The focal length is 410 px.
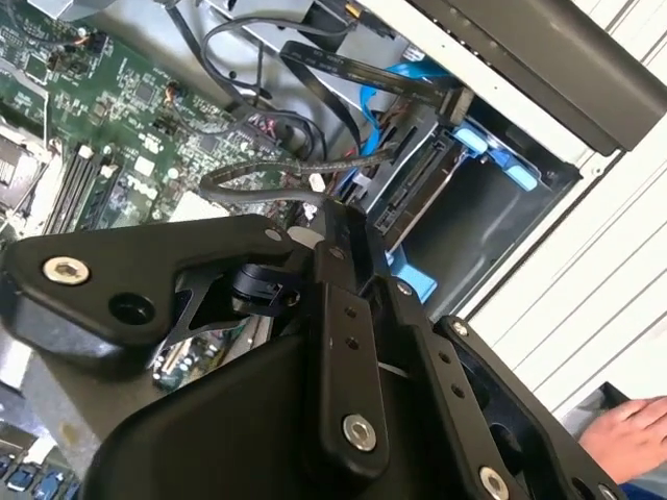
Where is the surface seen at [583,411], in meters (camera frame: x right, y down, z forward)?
(0.394, 0.257, 0.640)

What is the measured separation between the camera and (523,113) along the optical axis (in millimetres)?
172

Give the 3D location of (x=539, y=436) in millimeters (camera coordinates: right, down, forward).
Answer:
(45, 41, 89)

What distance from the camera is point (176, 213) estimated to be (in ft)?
1.128

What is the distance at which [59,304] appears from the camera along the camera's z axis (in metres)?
0.063

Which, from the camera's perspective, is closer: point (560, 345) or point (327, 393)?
point (327, 393)

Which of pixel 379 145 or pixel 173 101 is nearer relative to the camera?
pixel 379 145

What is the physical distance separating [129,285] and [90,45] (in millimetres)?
312

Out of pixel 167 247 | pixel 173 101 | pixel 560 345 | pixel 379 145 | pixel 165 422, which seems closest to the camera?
pixel 165 422

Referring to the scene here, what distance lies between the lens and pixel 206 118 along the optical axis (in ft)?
1.051

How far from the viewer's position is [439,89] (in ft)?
0.533

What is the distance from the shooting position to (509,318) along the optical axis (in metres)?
0.413

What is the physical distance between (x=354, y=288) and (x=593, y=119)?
0.135 m

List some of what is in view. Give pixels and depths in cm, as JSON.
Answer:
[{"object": "disk", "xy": [416, 196], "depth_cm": 20.7}]

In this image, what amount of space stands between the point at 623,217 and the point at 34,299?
0.432 m

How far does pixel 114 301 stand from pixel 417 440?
0.061 m

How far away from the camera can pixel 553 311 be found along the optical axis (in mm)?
408

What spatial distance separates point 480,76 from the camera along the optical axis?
166mm
